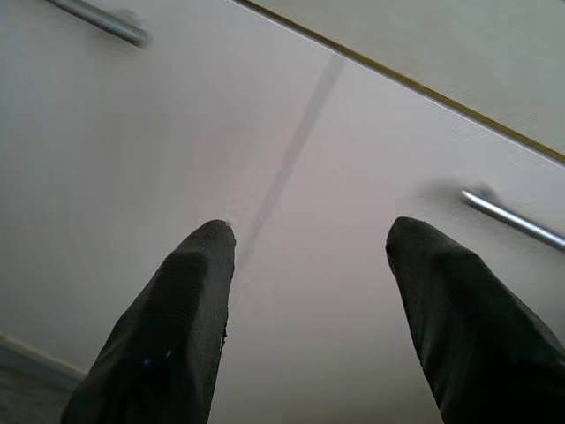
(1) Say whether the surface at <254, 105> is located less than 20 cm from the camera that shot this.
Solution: no
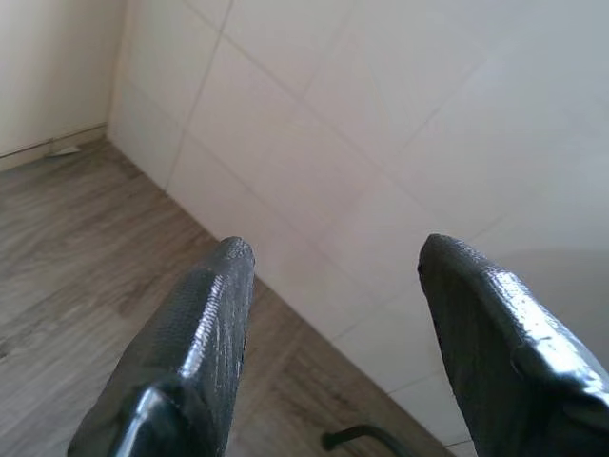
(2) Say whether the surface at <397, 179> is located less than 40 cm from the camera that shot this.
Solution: no
